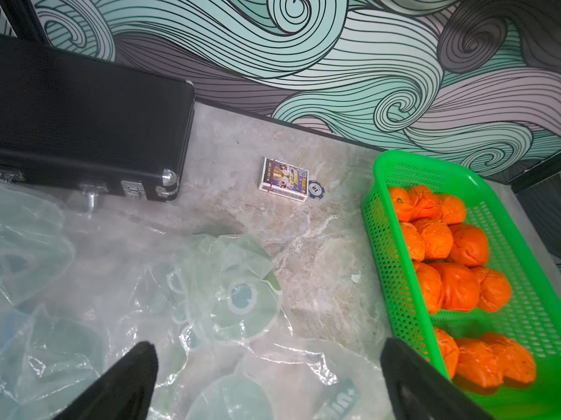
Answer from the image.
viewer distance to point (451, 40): 0.443 metres
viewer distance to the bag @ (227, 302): 0.309 metres
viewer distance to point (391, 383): 0.089 metres
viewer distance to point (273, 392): 0.279 metres
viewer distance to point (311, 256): 0.381 metres
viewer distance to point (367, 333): 0.350 metres
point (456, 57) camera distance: 0.467 metres
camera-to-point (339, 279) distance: 0.377 metres
